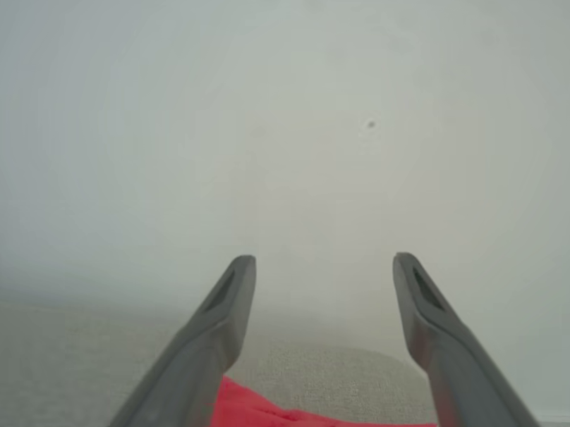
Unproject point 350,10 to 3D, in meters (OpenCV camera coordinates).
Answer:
(0.058, -0.177, 0.314)

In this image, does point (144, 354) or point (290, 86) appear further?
point (290, 86)

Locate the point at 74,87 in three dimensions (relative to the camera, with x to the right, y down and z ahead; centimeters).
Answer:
(-18.4, -11.0, 34.3)

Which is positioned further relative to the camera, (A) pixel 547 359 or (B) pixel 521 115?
(A) pixel 547 359

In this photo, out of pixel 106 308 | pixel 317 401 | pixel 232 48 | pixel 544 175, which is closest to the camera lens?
pixel 317 401

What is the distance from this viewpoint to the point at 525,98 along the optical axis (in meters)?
0.34

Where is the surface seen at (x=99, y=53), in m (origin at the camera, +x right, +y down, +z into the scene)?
(-0.157, -0.136, 0.332)

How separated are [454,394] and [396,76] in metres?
0.33

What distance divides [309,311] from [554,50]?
39.2 cm

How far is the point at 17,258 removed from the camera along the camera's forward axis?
41.0 centimetres

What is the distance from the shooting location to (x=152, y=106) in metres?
0.35

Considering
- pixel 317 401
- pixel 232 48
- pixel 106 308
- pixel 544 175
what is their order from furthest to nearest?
pixel 106 308, pixel 544 175, pixel 232 48, pixel 317 401

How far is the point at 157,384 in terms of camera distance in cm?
6.7

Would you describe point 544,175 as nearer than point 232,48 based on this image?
No

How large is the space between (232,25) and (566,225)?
1.437ft

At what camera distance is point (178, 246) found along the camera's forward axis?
1.320ft

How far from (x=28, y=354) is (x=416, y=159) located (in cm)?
37.5

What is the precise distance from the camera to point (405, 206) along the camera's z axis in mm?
379

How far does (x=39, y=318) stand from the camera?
0.964ft

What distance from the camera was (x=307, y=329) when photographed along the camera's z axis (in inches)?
17.63

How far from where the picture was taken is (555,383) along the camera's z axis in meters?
0.49

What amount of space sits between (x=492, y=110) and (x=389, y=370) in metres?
0.29

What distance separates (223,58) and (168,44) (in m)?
0.05
